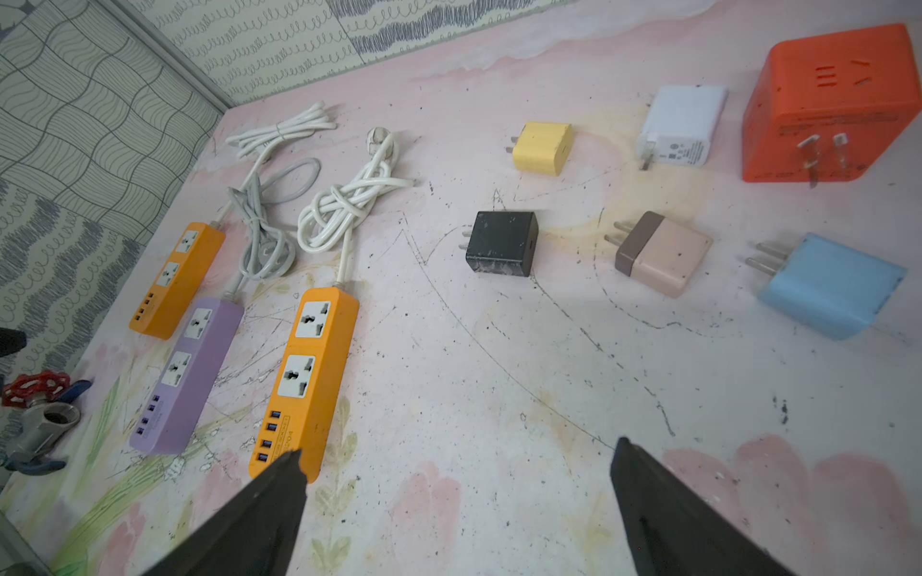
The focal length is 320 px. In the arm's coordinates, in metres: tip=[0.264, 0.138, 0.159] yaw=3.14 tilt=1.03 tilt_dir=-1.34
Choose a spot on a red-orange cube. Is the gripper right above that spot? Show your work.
Red-orange cube: at (831, 102)
Where the gripper would land: (537, 476)
Error right in the picture ~ 0.196 m
Error up in the picture ~ 0.172 m
Picture right, in the arm's axes = (cos(yaw), sin(yaw)) = (cos(3.14), sin(3.14)) = (-1.000, 0.002)
Picture up, in the arm's axes = (-sin(yaw), cos(yaw)) = (-0.002, -1.000)
Move = error right * picture right + error up * picture up = 0.196 * (-1.000, 0.002) + 0.172 * (-0.002, -1.000) = (-0.196, -0.172) m
New position = tip + move = (0.264, 0.138) + (-0.196, -0.172) = (0.068, -0.034) m
Distance to move = sqrt((-0.196)**2 + (-0.172)**2) = 0.261 m
Lined up (within 0.02 m)? 0.261 >= 0.02, so no
